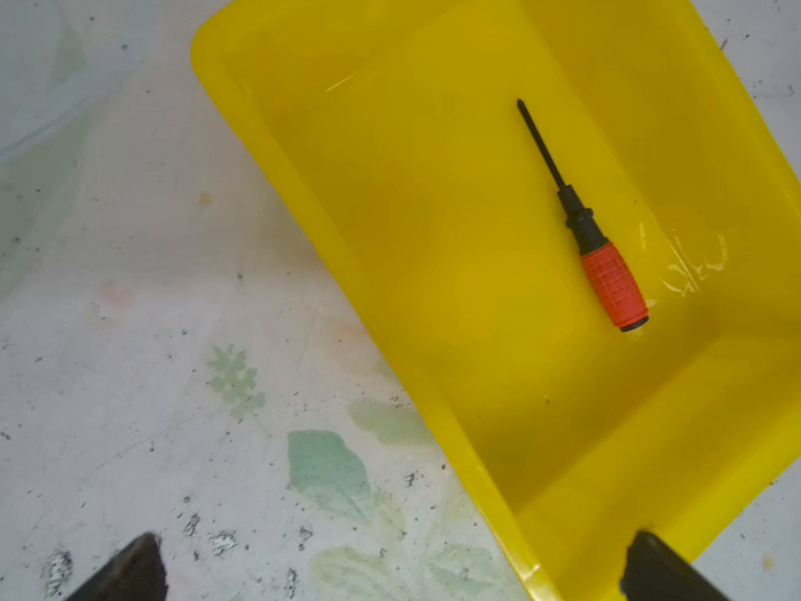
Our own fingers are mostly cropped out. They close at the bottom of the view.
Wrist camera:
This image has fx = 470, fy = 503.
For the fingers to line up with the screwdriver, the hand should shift 9.9cm to the right.
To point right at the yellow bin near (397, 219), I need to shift 0.2cm to the right and 1.4cm up.
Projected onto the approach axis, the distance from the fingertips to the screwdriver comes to 16.3cm.
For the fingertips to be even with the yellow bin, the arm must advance 16.6cm.
